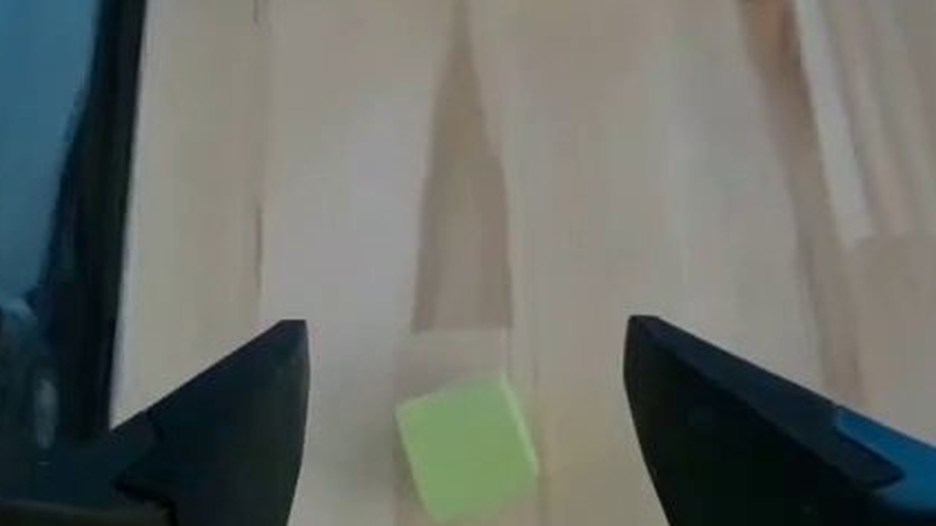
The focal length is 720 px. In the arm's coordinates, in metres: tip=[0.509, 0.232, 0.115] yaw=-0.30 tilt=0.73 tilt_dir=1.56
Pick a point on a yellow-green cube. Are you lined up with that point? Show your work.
Yellow-green cube: at (464, 449)
Where the gripper would land, going straight down: (536, 406)
Error right in the picture ≈ -0.017 m
Error up in the picture ≈ -0.013 m
Picture right, in the arm's axes = (cos(yaw), sin(yaw)) = (cos(-0.30), sin(-0.30)) = (0.955, -0.296)
Picture up, in the arm's axes = (-sin(yaw), cos(yaw)) = (0.296, 0.955)
Move = error right * picture right + error up * picture up = -0.017 * (0.955, -0.296) + (-0.013) * (0.296, 0.955) = (-0.020, -0.007) m
Target = tip + move = (0.509, 0.232) + (-0.020, -0.007) = (0.489, 0.225) m
Distance to move = sqrt((-0.020)^2 + (-0.007)^2) = 0.021 m
Lined up (within 0.02 m)? 0.021 >= 0.02, so no
